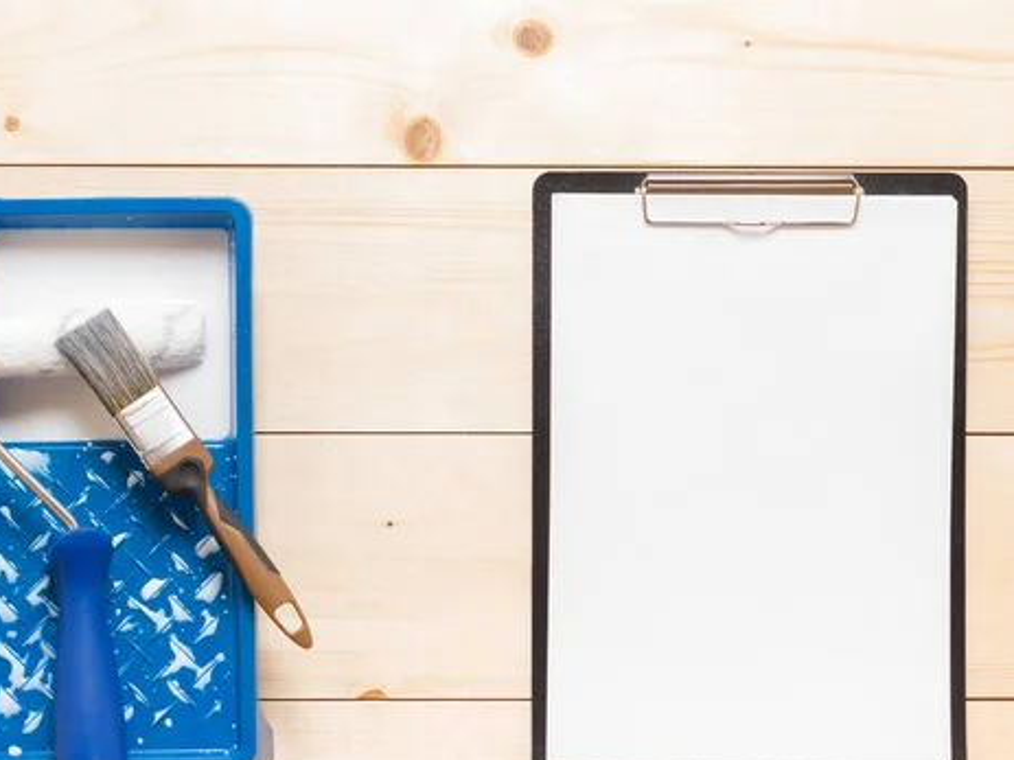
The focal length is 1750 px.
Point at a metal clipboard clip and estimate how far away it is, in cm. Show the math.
Pixel: (750, 191)
Edge pixels: (638, 193), (859, 198)
Apparent size = √((859 - 638)² + (198 - 193)²) = 221 px
Actual size ≈ 11.6 cm
Distance from the camera = focal length × actual size / apparent size = 1750 × 11.6 / 221 = 91.9 cm
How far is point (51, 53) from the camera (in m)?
0.916
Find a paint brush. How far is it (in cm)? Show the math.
Pixel: (174, 454)
Edge pixels: (82, 323), (309, 642)
Apparent size = √((309 - 82)² + (642 - 323)²) = 392 px
Actual size ≈ 19.2 cm
Distance from the camera = focal length × actual size / apparent size = 1750 × 19.2 / 392 = 85.7 cm
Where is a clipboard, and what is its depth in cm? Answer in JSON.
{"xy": [747, 478], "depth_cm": 92.0}
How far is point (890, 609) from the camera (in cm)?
92.3
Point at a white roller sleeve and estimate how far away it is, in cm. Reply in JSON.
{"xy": [42, 331], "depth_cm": 86.1}
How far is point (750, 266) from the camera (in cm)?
91.7
